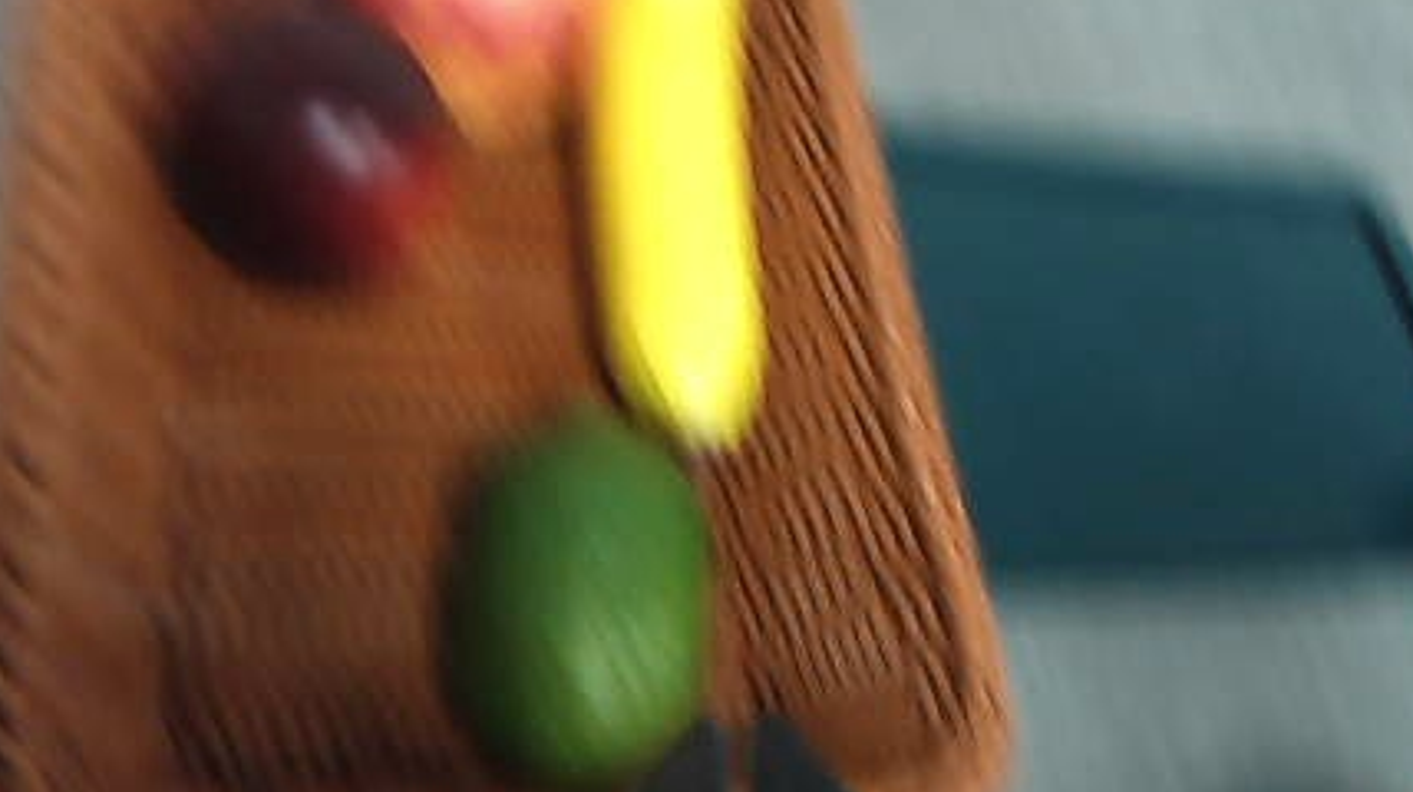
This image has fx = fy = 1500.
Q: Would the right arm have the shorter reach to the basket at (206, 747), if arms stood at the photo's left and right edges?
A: no
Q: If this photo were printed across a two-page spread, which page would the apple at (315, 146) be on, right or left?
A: left
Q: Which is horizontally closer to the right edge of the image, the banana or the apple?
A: the banana
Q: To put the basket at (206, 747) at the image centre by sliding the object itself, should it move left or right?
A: right
